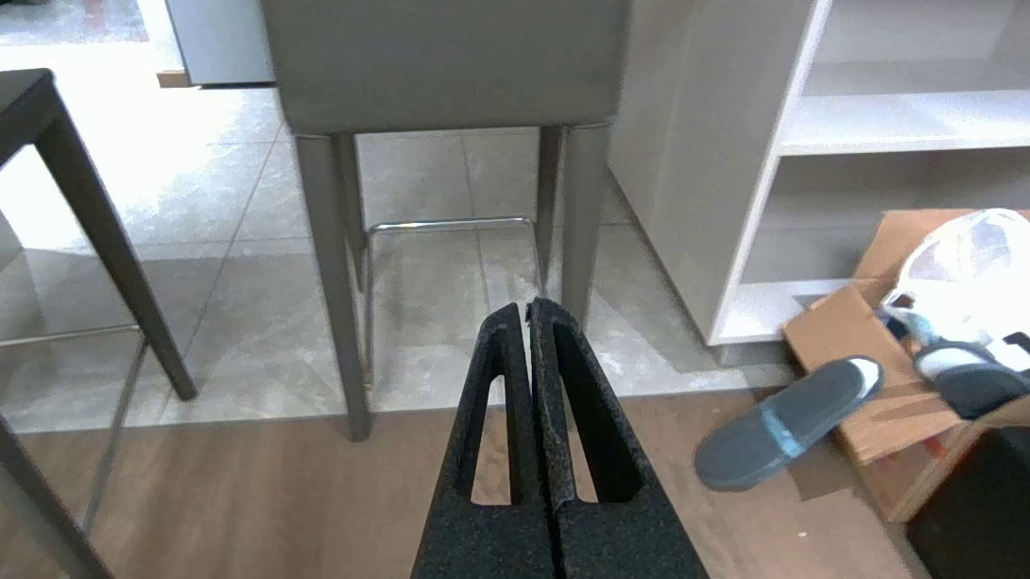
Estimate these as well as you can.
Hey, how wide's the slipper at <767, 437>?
0.091 meters.
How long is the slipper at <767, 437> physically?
0.294 meters.
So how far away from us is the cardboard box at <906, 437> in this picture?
0.779 meters.
